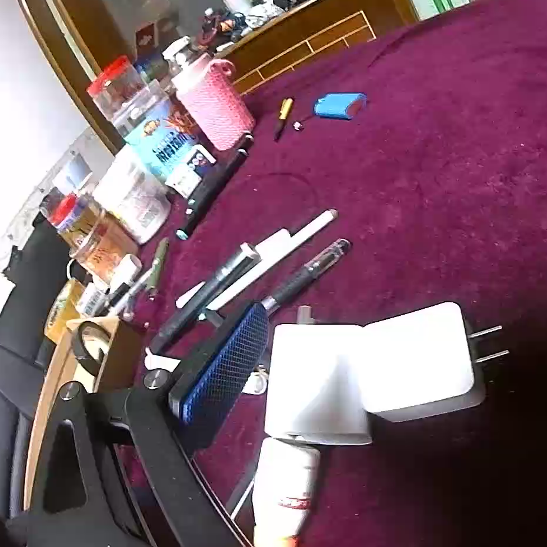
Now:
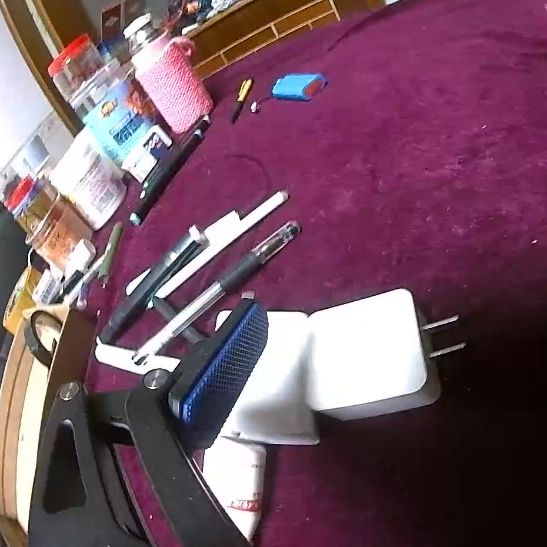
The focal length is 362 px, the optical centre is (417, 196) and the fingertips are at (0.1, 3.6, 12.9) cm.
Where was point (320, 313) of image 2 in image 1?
[373, 325]
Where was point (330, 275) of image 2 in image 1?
[381, 289]
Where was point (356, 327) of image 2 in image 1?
[406, 336]
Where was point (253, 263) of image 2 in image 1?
[306, 278]
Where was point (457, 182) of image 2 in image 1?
[499, 199]
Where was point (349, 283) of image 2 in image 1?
[400, 297]
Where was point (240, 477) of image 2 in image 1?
[294, 477]
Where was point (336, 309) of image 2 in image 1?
[389, 321]
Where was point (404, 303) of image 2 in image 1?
[452, 314]
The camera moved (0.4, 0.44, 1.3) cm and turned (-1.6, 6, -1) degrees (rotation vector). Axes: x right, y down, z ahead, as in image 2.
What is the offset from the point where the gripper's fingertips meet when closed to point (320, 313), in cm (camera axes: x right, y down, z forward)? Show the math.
Match in image 1: (373, 325)
Lens distortion: too large to triangulate
Depth ≈ 14.5 cm
Right of the camera ≈ -4.2 cm
Down from the camera ≈ 5.0 cm
Offset = (right, down, depth) - fingertips = (-4.2, 5.0, 14.5) - (0.1, 3.6, 12.9) = (-4.3, 1.4, 1.6) cm
Between the fingers? maybe
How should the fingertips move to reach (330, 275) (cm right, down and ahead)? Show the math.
Match in image 1: (381, 289)
Lens distortion: too large to triangulate
Depth ≈ 19.0 cm
Right of the camera ≈ -4.8 cm
Down from the camera ≈ 4.3 cm
Offset = (right, down, depth) - fingertips = (-4.8, 4.3, 19.0) - (0.1, 3.6, 12.9) = (-4.9, 0.7, 6.1) cm
Between the fingers? no
